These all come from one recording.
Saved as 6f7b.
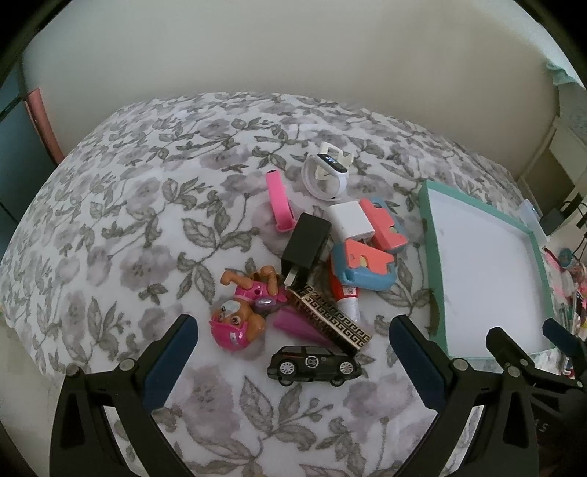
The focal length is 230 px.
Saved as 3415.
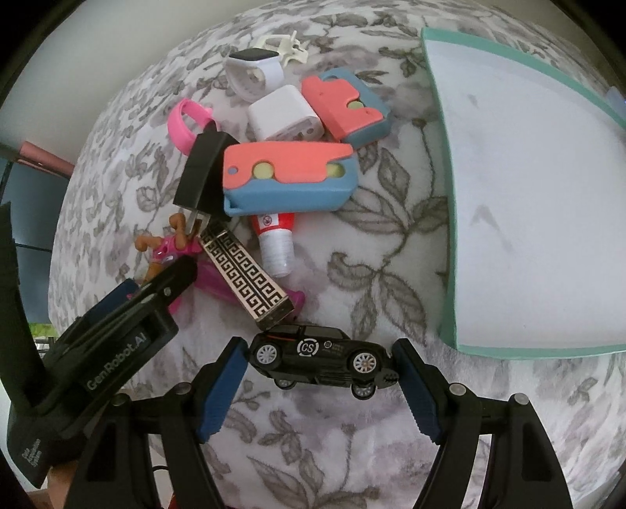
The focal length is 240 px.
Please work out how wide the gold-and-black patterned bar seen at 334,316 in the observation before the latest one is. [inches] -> 0.9
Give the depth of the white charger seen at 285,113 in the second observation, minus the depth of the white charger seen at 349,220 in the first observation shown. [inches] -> -3.9
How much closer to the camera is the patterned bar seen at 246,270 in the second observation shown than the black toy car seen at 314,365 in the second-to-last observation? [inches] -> 1.1
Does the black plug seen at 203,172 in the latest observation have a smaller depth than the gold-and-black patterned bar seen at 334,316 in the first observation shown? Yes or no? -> Yes
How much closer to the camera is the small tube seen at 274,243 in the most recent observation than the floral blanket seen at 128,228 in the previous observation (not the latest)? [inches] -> 4.3
